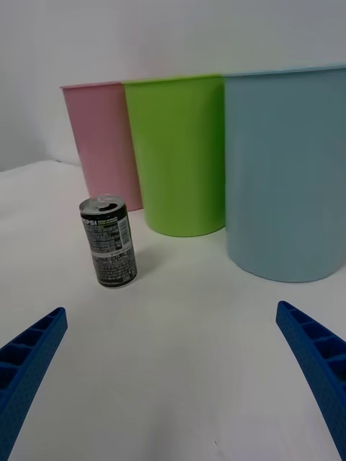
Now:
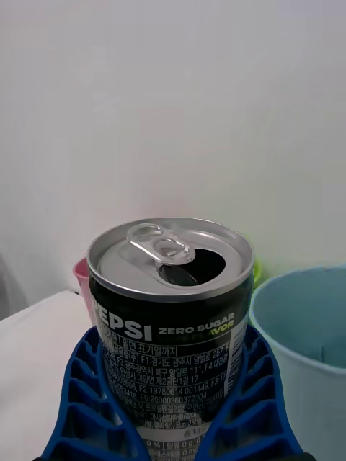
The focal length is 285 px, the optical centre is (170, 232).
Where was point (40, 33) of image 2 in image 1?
out of view
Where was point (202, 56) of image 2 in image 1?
out of view
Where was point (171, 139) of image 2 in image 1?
out of view
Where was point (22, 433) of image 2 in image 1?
[12, 233]
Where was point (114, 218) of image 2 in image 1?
[100, 64]
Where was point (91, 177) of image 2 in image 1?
[77, 14]
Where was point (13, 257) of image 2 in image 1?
out of view
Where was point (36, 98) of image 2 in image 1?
out of view
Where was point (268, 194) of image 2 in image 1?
[254, 7]
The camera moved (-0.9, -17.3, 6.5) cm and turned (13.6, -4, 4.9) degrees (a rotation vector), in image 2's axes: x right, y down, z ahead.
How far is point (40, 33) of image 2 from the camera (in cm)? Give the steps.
Same point in image 1: out of view, so can't triangulate
Depth by eye ≈ 58.4 cm
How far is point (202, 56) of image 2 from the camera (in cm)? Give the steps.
Same point in image 1: out of view, so can't triangulate
Depth by eye ≈ 37.7 cm
